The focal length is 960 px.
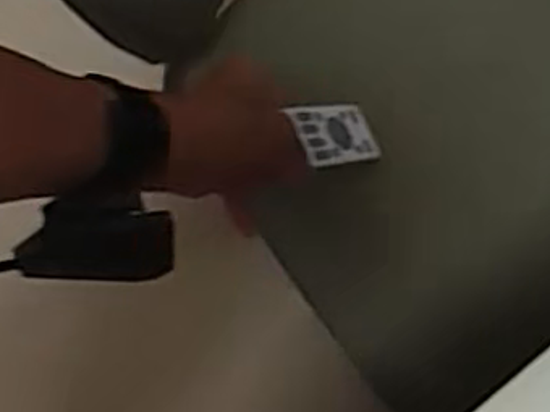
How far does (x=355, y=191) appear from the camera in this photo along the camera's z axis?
809 mm

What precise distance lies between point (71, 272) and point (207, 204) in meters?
0.377

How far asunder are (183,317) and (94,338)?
0.263ft

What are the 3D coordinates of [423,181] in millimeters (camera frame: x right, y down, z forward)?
(124, -20, 794)

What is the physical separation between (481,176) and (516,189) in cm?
3.1

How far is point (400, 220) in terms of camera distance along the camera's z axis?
31.59 inches

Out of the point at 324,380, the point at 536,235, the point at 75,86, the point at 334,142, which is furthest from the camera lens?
the point at 324,380

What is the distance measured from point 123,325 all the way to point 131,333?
0.034ft

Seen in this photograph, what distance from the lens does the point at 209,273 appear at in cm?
86.3

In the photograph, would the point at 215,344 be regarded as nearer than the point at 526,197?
No

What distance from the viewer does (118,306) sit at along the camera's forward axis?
87.4cm

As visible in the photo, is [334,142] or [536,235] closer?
[334,142]

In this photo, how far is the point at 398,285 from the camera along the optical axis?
80.3 centimetres

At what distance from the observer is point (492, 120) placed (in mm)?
768

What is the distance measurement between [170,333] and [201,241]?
0.090 metres

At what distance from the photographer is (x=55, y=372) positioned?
2.889 feet

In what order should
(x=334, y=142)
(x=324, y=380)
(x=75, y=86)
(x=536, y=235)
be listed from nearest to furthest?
1. (x=75, y=86)
2. (x=334, y=142)
3. (x=536, y=235)
4. (x=324, y=380)

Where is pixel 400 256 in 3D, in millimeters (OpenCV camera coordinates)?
(106, 42, 804)

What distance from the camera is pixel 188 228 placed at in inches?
33.66

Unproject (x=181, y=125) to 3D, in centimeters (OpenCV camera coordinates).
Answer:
(-4.8, -4.3, 51.1)

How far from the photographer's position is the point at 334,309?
81.7 centimetres

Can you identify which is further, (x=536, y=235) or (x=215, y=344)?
(x=215, y=344)

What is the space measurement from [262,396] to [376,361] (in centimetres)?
13.2
